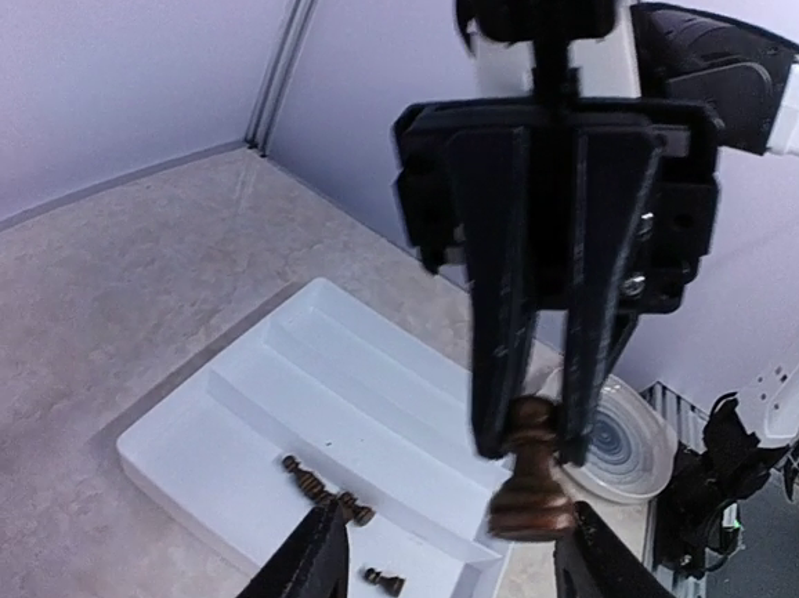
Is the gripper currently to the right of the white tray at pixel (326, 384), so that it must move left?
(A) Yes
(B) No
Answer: (A)
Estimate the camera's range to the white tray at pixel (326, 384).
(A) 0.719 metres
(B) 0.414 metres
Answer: (B)
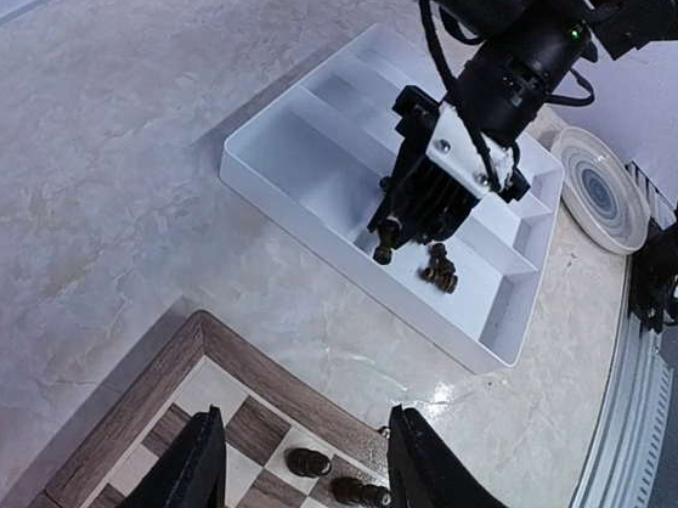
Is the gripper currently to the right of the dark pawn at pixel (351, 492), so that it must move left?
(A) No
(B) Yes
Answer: (A)
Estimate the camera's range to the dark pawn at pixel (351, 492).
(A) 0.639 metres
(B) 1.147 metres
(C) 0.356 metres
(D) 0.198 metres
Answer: (D)
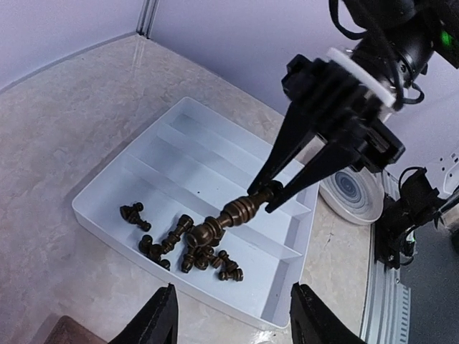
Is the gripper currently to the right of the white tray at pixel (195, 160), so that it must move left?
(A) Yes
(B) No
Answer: (A)
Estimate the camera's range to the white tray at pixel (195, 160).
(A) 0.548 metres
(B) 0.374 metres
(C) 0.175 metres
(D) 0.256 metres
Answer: (B)
